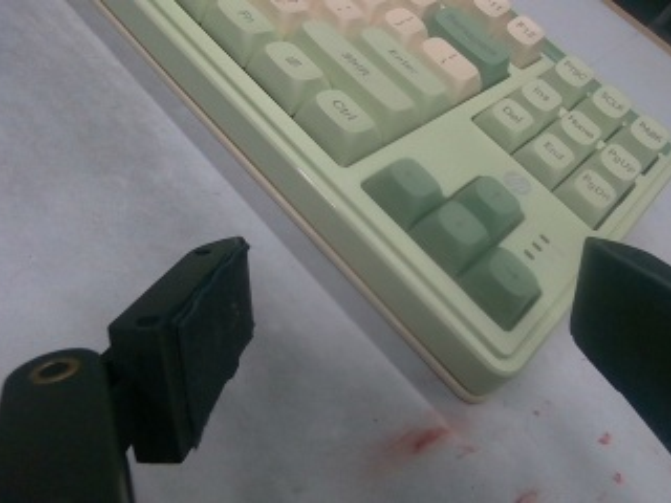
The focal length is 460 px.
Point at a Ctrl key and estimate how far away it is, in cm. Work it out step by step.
Location: (332, 118)
Edge pixels: (315, 99), (366, 152)
Size in pixels = √((366 - 315)² + (152 - 99)²) = 74 px
Physical size ≈ 2.1 cm
Depth = focal length × physical size / size in pixels = 460 × 2.1 / 74 = 13.1 cm
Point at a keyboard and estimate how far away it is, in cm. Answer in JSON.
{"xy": [441, 141], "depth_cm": 15.1}
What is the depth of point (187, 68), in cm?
14.2
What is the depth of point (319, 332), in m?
0.13
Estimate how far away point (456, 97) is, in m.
0.16
